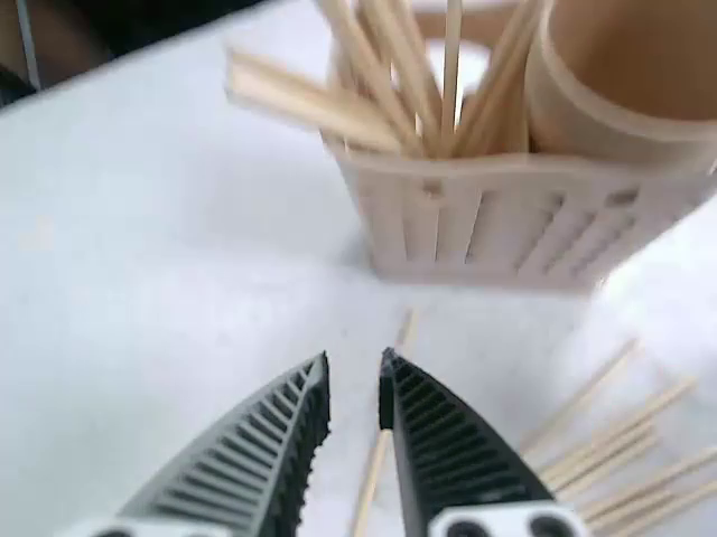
What distance separates the surface at (x=230, y=272) from the camera?
Answer:
0.325 m
What distance separates the surface at (x=668, y=361) from the camera?
Answer:
0.276 m
What distance separates the surface at (x=645, y=392) from the camera?
Answer:
0.273 m
What distance separates the surface at (x=360, y=159) from the camera?
Answer:
0.194 m
What distance separates the surface at (x=623, y=516) from the camera?
Answer:
0.258 m
What distance separates the surface at (x=74, y=367) from the camera?
Answer:
0.322 m
